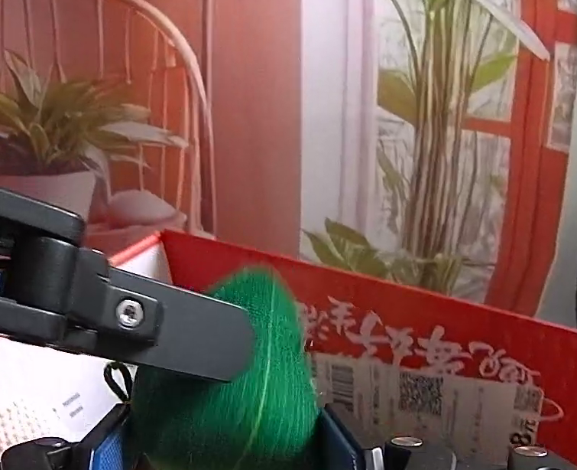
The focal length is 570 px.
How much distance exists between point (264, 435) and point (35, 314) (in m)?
0.066

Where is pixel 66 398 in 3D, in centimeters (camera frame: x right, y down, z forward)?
(-11.4, 8.3, 26.9)

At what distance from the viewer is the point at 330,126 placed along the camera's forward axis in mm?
700

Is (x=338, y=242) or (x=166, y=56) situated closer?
(x=166, y=56)

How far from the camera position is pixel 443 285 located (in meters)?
0.800

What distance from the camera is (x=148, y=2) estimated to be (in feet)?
2.028

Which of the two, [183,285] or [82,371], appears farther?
[183,285]

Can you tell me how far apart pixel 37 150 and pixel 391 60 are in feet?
1.493

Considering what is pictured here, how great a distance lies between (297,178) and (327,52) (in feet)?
0.540

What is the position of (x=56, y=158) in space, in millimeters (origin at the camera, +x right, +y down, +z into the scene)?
(-292, -100, 679)

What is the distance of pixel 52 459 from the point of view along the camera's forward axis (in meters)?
0.087

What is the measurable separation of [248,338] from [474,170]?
66.8 centimetres

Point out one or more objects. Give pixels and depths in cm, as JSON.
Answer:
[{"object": "barcode label", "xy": [432, 397], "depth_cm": 28.1}]

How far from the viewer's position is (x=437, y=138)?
71.5 cm

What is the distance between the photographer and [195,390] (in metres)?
0.126

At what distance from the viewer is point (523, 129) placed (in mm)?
718

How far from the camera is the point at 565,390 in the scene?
0.245 meters

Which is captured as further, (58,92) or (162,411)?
(58,92)
